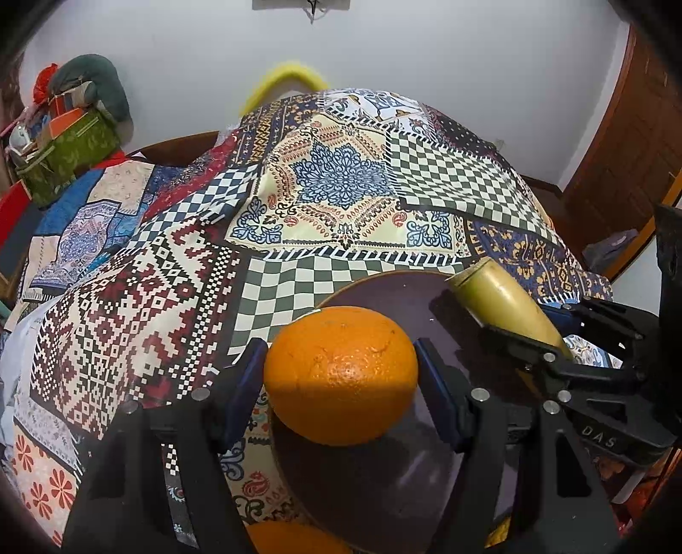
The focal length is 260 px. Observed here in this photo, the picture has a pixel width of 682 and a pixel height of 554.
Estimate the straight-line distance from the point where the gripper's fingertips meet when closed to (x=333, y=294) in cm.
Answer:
4.9

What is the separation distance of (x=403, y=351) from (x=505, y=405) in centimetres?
4.7

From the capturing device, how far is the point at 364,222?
249mm

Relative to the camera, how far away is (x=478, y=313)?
14.1cm

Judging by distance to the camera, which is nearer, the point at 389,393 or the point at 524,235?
the point at 389,393

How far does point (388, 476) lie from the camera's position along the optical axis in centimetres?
11.5

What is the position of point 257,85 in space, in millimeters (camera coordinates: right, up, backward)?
(-392, 882, -937)

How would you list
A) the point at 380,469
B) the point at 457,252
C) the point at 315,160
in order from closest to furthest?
the point at 380,469 < the point at 457,252 < the point at 315,160

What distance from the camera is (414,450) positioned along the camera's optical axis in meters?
0.126

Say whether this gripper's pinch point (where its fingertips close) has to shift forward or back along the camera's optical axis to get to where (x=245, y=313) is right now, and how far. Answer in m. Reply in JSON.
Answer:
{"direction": "forward", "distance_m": 0.052}

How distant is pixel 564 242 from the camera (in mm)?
1251

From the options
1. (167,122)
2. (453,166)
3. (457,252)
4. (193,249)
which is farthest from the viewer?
(167,122)

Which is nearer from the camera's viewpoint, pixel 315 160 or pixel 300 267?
pixel 300 267

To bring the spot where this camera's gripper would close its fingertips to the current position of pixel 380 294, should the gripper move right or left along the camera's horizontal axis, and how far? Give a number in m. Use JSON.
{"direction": "right", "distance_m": 0.027}

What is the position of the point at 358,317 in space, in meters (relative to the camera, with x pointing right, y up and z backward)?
(0.007, -0.018, -0.108)

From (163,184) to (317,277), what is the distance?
63.9 centimetres

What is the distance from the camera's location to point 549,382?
0.087 meters

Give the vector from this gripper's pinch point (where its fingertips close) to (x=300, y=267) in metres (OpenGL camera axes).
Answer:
(-0.034, 0.041, -0.085)

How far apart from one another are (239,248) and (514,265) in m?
0.270

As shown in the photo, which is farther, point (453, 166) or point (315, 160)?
point (453, 166)

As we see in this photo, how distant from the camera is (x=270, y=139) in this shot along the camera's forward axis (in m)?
0.357

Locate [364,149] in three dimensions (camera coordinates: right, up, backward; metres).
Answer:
(0.031, 0.176, -0.338)

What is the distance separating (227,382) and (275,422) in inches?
2.23

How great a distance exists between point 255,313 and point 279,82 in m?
1.217

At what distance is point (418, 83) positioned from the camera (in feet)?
3.320

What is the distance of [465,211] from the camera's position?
0.871 feet

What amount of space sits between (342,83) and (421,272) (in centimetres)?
121.4
